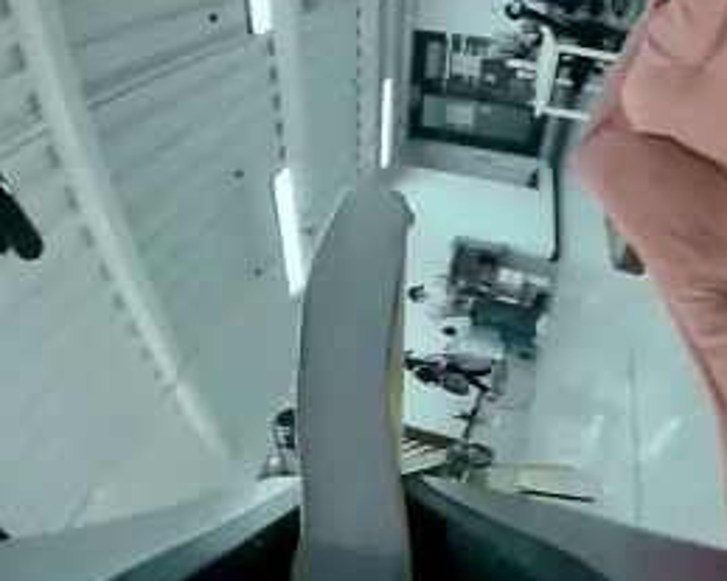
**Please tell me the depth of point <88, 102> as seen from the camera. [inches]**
69.1 in.

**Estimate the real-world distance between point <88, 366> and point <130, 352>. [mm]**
346 mm.

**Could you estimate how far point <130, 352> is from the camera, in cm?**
253.7 cm.

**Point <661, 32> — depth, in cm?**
38.4 cm.

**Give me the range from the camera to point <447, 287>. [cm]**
536.4 cm.

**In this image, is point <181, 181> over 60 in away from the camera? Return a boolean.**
True

